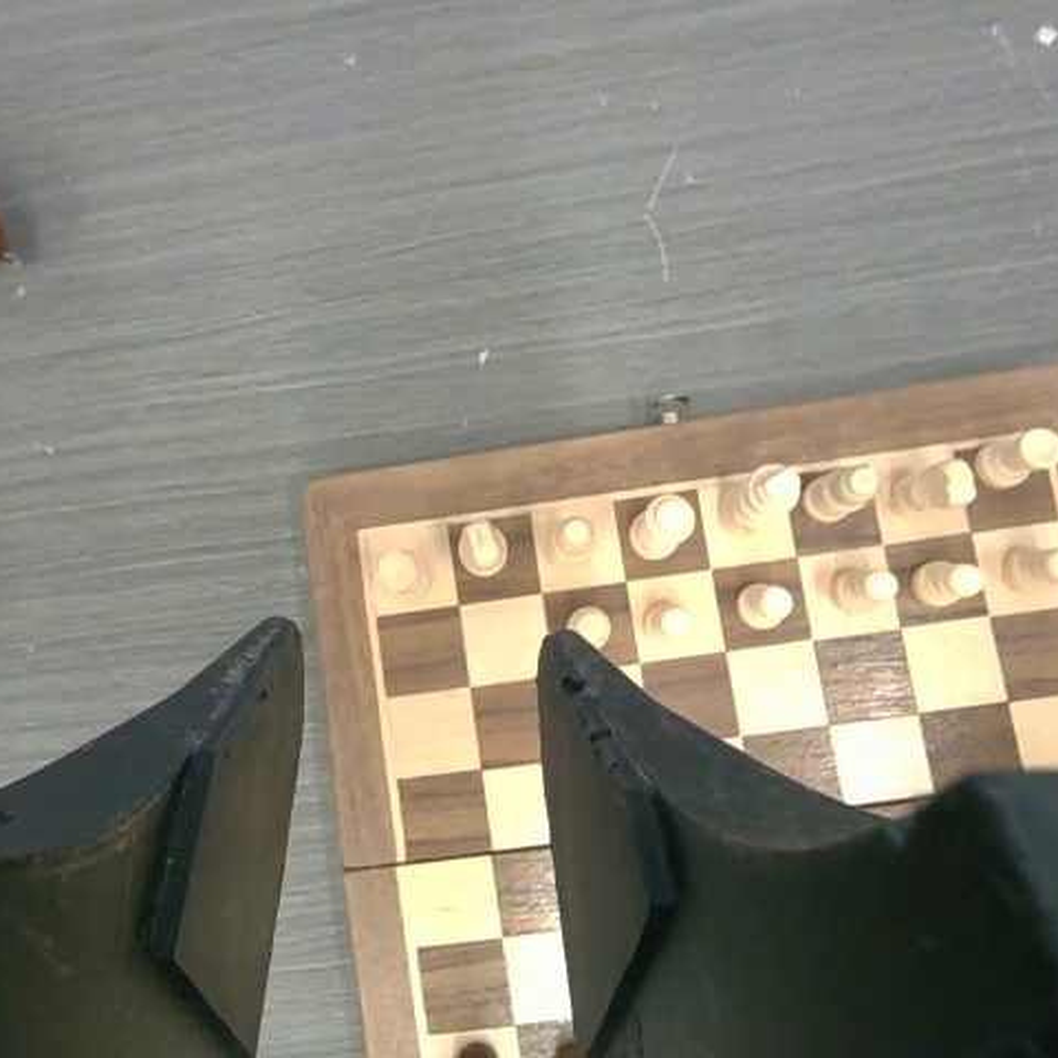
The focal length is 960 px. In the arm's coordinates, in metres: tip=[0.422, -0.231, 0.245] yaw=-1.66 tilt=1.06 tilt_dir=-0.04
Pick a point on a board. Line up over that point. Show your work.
Board: at (889, 699)
Going straight down, the gripper lands at: (465, 686)
Error right in the image ≈ 0.148 m
Error up in the image ≈ -0.005 m
Image right, in the arm's axes = (cos(yaw), sin(yaw)) = (cos(-1.66), sin(-1.66)) = (-0.089, -0.996)
Image up, in the arm's axes = (-sin(yaw), cos(yaw)) = (0.996, -0.089)
Move = error right × image right + error up × image up = 0.148 × (-0.089, -0.996) + (-0.005) × (0.996, -0.089) = (-0.018, -0.147) m
New position = tip + move = (0.422, -0.231) + (-0.018, -0.147) = (0.404, -0.378) m
Length of the move = √((-0.018)² + (-0.147)²) = 0.148 m
Lined up before moving (within 0.02 m)? 0.148 ≥ 0.02, so no
